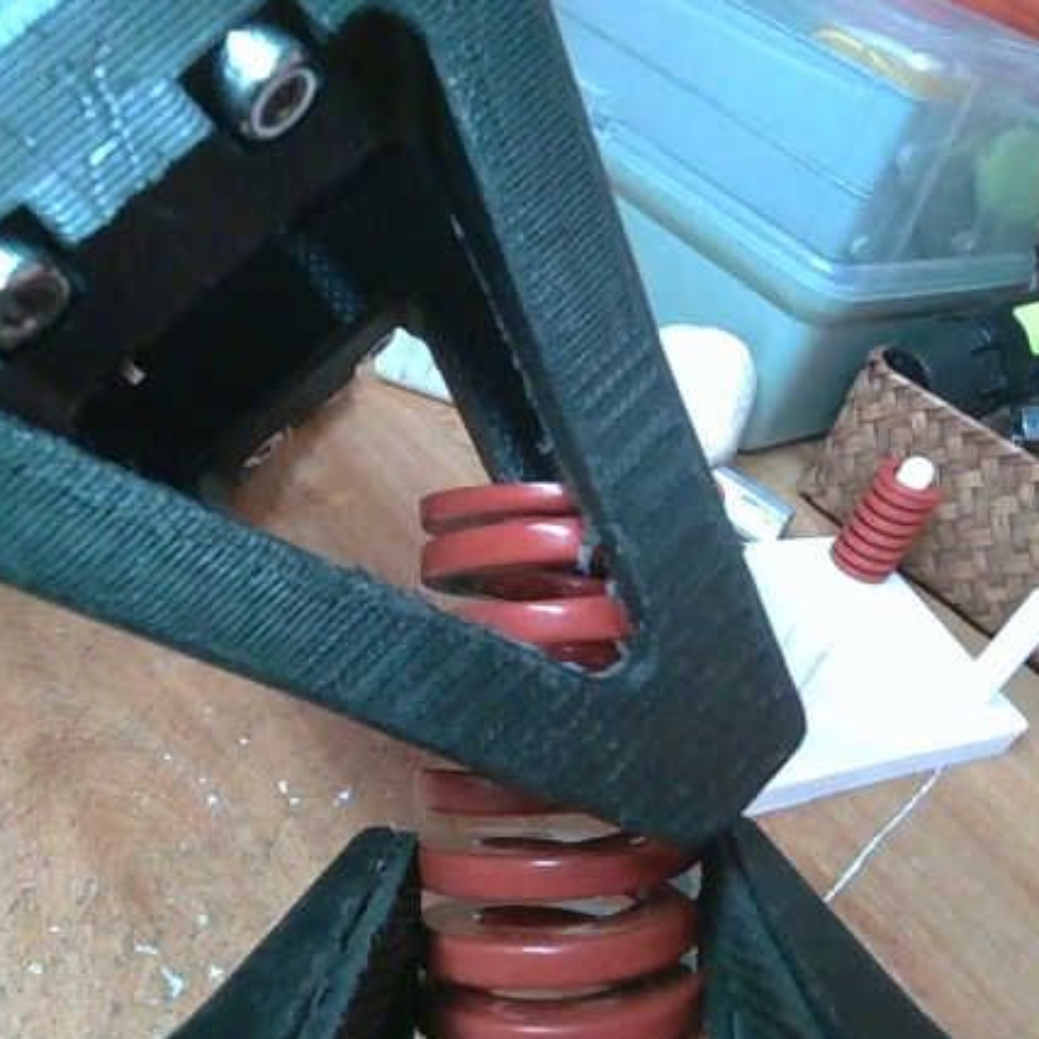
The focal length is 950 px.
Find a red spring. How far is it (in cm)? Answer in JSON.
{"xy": [884, 526], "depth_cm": 41.4}
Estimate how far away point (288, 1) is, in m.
0.058
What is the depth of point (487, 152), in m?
0.064
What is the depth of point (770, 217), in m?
0.455
